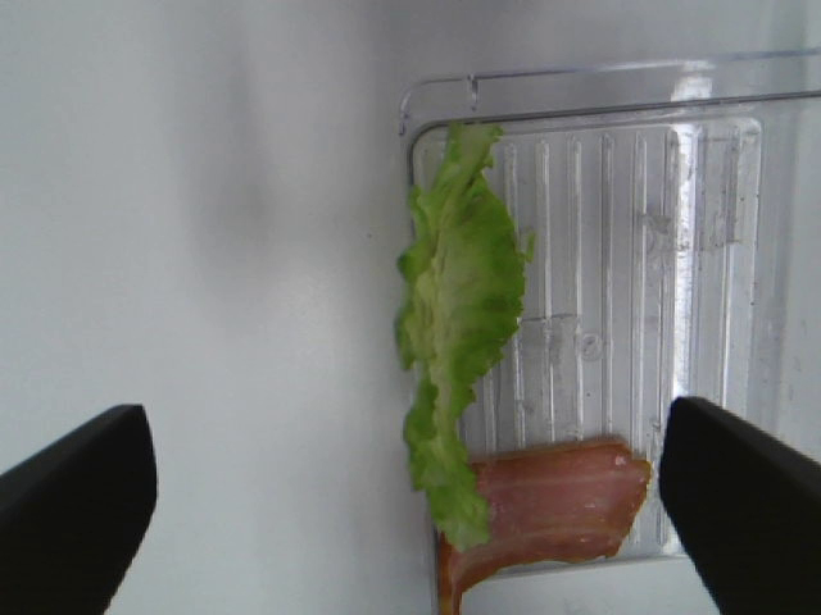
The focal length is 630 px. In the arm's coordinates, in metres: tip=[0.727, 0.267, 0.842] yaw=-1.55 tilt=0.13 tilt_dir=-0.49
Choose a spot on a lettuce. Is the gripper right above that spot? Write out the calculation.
Lettuce: at (463, 265)
Going straight down, the gripper lands at: (383, 293)
Offset right in the picture ≈ 0.025 m
Offset up in the picture ≈ 0.013 m
Picture right, in the arm's axes = (cos(yaw), sin(yaw)) = (cos(-1.55), sin(-1.55)) = (0.021, -1.000)
Picture up, in the arm's axes = (-sin(yaw), cos(yaw)) = (1.000, 0.021)
Move = offset right · picture right + offset up · picture up = 0.025 · (0.021, -1.000) + 0.013 · (1.000, 0.021) = (0.014, -0.025) m
Target = tip + move = (0.727, 0.267) + (0.014, -0.025) = (0.741, 0.242) m
Length of the move = √(0.014² + (-0.025)²) = 0.029 m
Lined up (within 0.02 m)? 0.029 ≥ 0.02, so no
